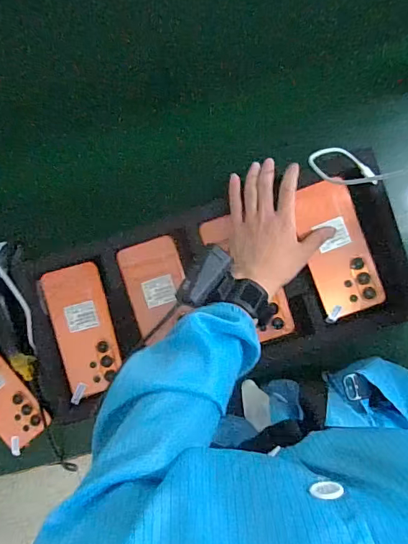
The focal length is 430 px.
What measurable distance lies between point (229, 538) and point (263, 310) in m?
0.230

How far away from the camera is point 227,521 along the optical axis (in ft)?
0.870

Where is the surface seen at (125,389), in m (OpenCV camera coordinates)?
(-0.068, 0.102, 0.370)

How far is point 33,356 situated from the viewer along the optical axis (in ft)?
1.892

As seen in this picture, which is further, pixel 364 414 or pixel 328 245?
pixel 328 245

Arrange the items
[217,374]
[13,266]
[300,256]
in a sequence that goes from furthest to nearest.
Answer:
[13,266] → [300,256] → [217,374]

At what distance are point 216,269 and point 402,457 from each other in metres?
0.234

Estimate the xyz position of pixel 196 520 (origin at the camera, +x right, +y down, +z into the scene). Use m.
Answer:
(-0.004, 0.150, 0.257)

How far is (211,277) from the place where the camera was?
442 millimetres

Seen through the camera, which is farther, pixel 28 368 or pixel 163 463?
pixel 28 368

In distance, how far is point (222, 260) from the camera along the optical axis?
1.470 feet

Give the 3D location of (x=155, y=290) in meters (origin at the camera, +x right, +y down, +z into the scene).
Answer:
(-0.063, 0.025, 0.554)

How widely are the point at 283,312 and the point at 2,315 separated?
0.369 metres

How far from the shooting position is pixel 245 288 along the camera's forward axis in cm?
45.5

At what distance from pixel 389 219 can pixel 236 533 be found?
40.7cm

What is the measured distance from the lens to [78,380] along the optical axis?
559 millimetres

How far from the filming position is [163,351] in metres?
0.389

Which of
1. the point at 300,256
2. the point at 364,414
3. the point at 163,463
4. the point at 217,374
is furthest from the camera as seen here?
the point at 300,256

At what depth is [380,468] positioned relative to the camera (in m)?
0.293

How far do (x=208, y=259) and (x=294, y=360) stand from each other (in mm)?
190

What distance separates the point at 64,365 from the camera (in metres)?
0.561

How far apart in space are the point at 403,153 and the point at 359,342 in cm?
29.1

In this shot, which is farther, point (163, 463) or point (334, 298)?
point (334, 298)
